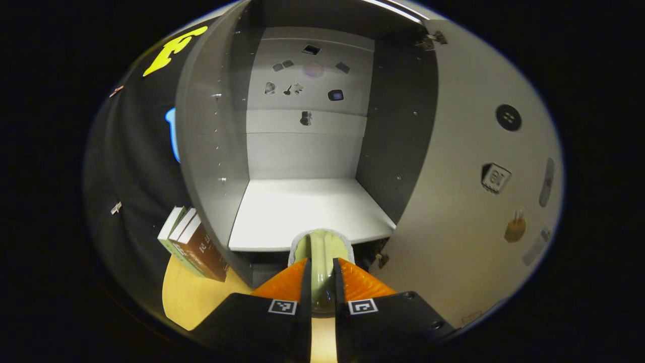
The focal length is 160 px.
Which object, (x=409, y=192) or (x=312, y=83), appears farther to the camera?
(x=312, y=83)

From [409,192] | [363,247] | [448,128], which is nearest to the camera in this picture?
[448,128]

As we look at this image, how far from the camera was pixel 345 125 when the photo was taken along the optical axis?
471 millimetres

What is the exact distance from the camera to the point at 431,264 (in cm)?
20.3

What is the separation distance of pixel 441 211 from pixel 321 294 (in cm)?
22.8

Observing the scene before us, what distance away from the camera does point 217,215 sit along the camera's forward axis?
0.22m

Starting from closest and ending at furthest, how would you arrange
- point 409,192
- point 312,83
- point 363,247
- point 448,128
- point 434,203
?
point 448,128 < point 434,203 < point 409,192 < point 312,83 < point 363,247

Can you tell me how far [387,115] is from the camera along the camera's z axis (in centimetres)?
35.2

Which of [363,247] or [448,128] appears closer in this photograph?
[448,128]

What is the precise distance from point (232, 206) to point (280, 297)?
287mm

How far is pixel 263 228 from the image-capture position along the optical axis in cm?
30.9

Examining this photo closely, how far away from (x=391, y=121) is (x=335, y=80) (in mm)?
221

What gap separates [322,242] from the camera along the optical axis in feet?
0.50

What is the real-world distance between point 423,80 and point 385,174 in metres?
0.28

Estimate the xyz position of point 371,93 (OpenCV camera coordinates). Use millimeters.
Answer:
(160, -319, 415)

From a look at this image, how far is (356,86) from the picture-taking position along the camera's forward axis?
0.41m

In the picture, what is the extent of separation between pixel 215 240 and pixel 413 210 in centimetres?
35.9

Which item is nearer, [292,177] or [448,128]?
[448,128]

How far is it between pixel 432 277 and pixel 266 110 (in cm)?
58.8

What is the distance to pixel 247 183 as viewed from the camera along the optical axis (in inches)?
17.83

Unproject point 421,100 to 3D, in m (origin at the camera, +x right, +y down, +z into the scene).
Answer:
(0.197, -0.184, 0.229)

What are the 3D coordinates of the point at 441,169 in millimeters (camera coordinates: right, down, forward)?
(194, -25, 205)

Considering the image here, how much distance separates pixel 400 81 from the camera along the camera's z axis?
0.27 m
